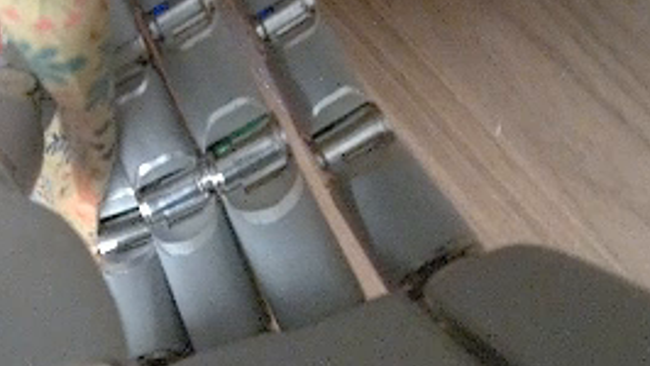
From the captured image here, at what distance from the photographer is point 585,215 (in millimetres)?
222

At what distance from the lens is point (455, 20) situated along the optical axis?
21.3 centimetres

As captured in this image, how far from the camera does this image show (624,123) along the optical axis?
0.652 feet

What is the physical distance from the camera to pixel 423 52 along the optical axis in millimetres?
228

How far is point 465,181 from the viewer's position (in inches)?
9.76

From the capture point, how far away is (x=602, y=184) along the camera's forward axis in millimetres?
213

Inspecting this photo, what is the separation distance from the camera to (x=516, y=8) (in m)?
0.199

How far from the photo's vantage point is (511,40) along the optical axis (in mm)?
205

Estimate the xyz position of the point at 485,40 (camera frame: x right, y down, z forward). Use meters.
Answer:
(0.050, -0.044, 0.211)

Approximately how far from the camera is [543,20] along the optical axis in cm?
19.6
